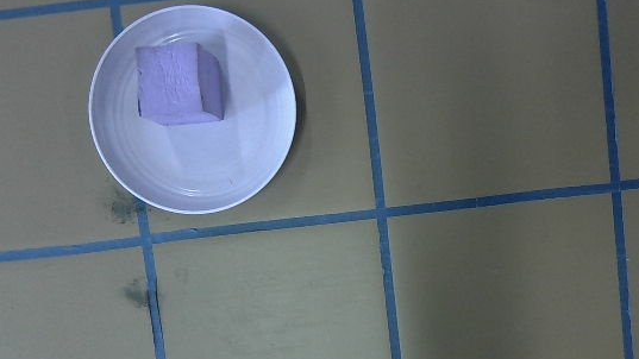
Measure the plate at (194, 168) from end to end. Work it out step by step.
Real size ≈ 19.8 cm
Opposite edges: (192, 5), (192, 213)
Size in the image = 213 - 5 = 208 px
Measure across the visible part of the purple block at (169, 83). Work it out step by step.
Real size ≈ 7.5 cm
Opposite edges: (139, 84), (221, 82)
Size in the image = √((221 - 139)² + (84 - 82)²) = 82 px
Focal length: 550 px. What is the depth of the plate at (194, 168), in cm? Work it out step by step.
Depth = focal length × real size / size in the image = 550 × 19.8 / 208 = 52.4 cm
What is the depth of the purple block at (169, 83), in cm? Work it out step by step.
Depth = focal length × real size / size in the image = 550 × 7.5 / 82 = 50.3 cm
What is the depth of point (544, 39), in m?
0.55
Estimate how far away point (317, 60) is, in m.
0.55
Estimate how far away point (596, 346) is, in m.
0.57
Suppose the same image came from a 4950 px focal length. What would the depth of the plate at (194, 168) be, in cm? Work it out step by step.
Depth = focal length × real size / size in the image = 4950 × 19.8 / 208 = 471.2 cm
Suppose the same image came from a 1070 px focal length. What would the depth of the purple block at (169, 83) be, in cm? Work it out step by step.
Depth = focal length × real size / size in the image = 1070 × 7.5 / 82 = 97.9 cm
